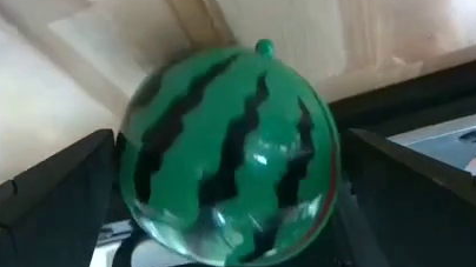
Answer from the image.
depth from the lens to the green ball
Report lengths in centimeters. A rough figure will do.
8
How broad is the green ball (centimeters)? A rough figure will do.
5
